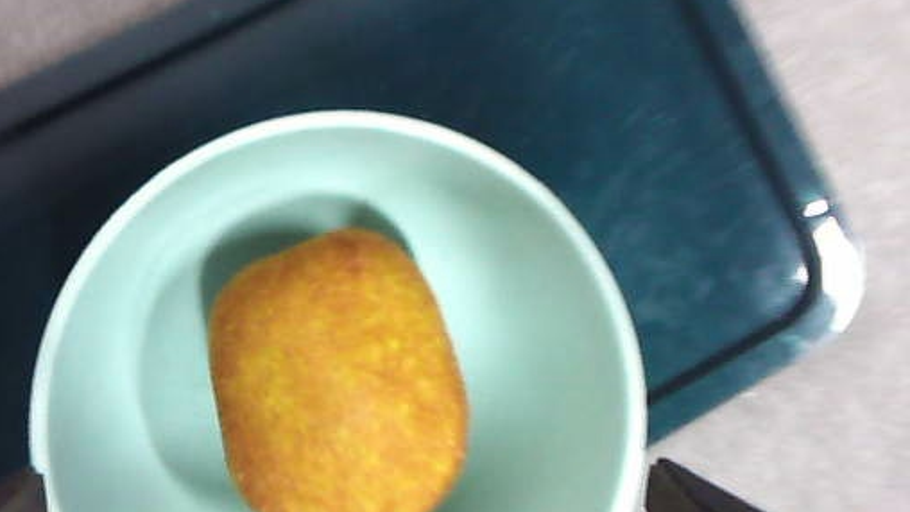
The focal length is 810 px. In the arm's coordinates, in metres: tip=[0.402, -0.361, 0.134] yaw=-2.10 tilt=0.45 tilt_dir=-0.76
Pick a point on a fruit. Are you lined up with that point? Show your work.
Fruit: pixel (339, 387)
Where the gripper would land: (328, 447)
Gap right in the image ≈ 0.003 m
Gap up in the image ≈ 0.013 m
Image right, in the arm's axes = (cos(yaw), sin(yaw)) = (cos(-2.10), sin(-2.10)) = (-0.505, -0.863)
Image up, in the arm's axes = (-sin(yaw), cos(yaw)) = (0.863, -0.505)
Move = gap right * image right + gap up * image up = 0.003 * (-0.505, -0.863) + 0.013 * (0.863, -0.505) = (0.010, -0.009) m
New position = tip + move = (0.402, -0.361) + (0.010, -0.009) = (0.412, -0.370) m
Length of the move = sqrt(0.010^2 + (-0.009)^2) = 0.013 m
Lined up (within 0.02 m)? 0.013 < 0.02, so yes
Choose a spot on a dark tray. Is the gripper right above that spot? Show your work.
Dark tray: pixel (541, 11)
Where the gripper would land: (328, 447)
Gap right in the image ≈ 0.063 m
Gap up in the image ≈ 0.116 m
Image right, in the arm's axes = (cos(yaw), sin(yaw)) = (cos(-2.10), sin(-2.10)) = (-0.505, -0.863)
Image up, in the arm's axes = (-sin(yaw), cos(yaw)) = (0.863, -0.505)
Move = gap right * image right + gap up * image up = 0.063 * (-0.505, -0.863) + 0.116 * (0.863, -0.505) = (0.068, -0.113) m
New position = tip + move = (0.402, -0.361) + (0.068, -0.113) = (0.470, -0.474) m
Length of the move = sqrt(0.068^2 + (-0.113)^2) = 0.132 m
Lined up (within 0.02 m)? 0.132 >= 0.02, so no
